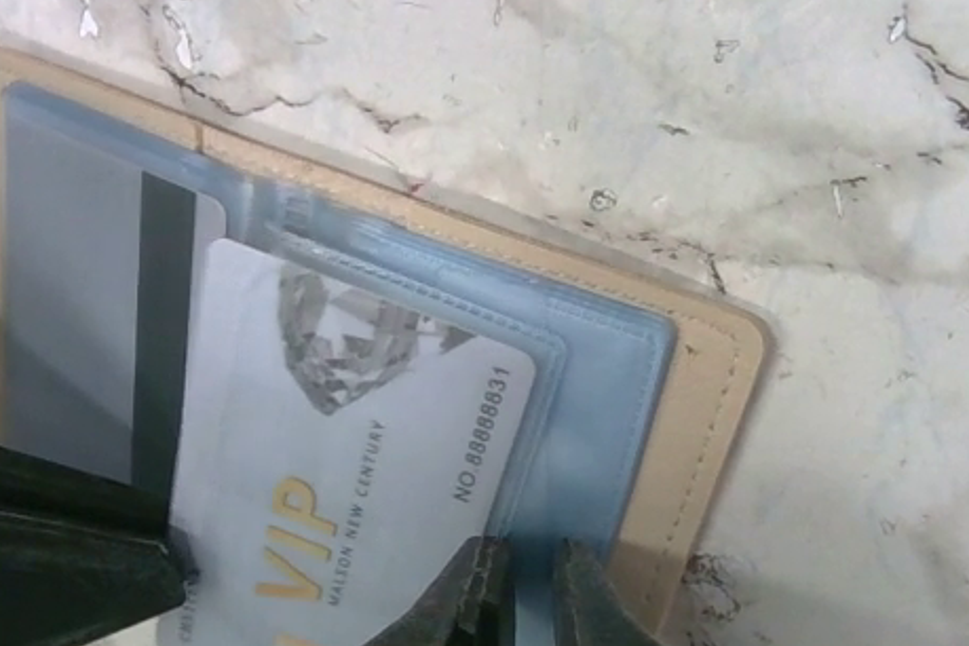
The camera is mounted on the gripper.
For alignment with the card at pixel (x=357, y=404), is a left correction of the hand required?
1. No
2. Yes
2
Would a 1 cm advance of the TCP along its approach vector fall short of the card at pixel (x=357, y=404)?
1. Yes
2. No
1
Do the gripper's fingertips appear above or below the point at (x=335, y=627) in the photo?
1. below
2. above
2
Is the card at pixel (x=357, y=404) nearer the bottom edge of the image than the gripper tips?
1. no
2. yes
1
